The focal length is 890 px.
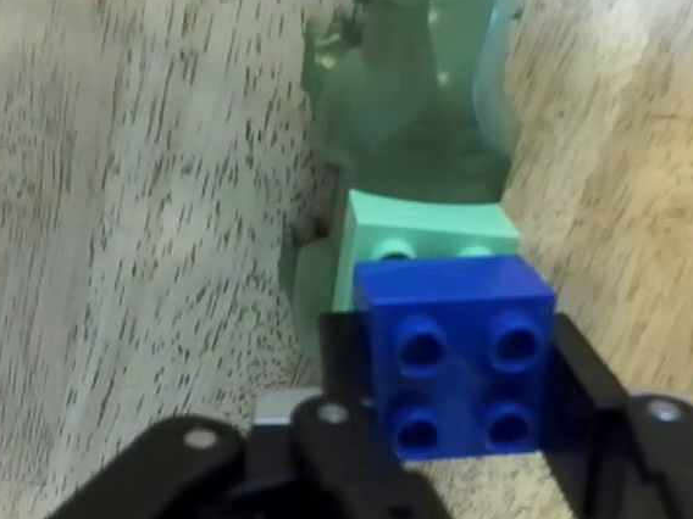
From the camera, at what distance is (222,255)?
0.800 ft

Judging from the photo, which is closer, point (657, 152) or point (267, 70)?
point (267, 70)

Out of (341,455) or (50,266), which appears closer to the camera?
(341,455)

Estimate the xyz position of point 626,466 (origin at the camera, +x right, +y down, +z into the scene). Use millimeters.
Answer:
(37, 28, 122)

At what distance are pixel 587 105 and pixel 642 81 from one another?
0.015 meters

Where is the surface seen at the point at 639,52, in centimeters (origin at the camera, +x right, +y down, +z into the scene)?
(7.5, -5.4, 23.7)

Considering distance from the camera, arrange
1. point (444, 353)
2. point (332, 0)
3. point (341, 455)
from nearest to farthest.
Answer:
point (341, 455), point (444, 353), point (332, 0)

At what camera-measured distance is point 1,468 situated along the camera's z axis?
0.861 feet

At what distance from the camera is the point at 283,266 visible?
24.3cm

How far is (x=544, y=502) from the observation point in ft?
0.979

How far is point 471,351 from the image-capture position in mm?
150

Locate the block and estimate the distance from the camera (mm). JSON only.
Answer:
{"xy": [455, 367], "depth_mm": 151}

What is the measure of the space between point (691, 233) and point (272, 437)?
0.176 metres

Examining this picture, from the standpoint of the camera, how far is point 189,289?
0.247m

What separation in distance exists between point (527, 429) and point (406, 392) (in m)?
0.022

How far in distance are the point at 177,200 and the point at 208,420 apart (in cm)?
12.3

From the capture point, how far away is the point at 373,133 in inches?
7.13

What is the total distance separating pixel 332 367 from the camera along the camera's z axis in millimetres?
143
